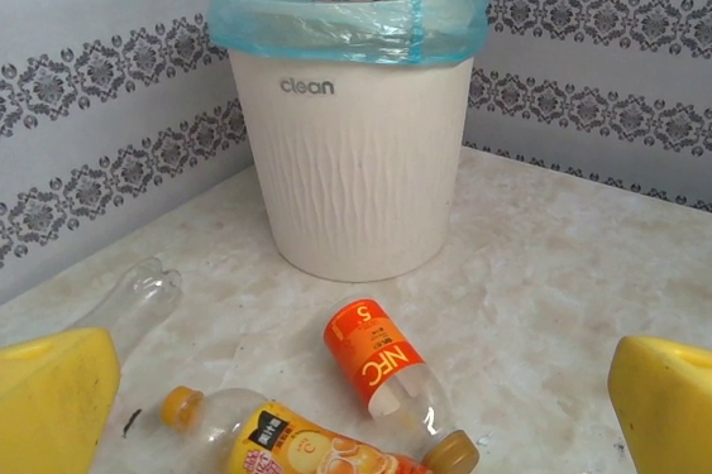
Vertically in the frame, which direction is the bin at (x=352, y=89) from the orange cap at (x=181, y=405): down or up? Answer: Up
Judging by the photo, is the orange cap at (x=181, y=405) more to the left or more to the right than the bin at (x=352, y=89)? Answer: Left
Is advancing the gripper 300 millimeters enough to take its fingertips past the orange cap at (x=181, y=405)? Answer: Yes
